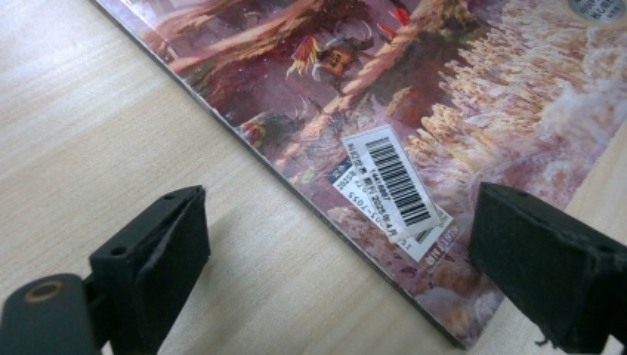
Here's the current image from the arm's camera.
(1) What is the depth value of the spot at pixel (426,123)? A rough figure will do.
Solution: ~12 cm.
(2) What is the depth value of the spot at pixel (176,295)? A rough figure will do.
Solution: ~7 cm.
(3) What is the depth value of the spot at pixel (476,147)? A rough figure will do.
Solution: ~12 cm.
(4) What is the depth value of the spot at pixel (318,206)? A rough figure will do.
Solution: ~11 cm.
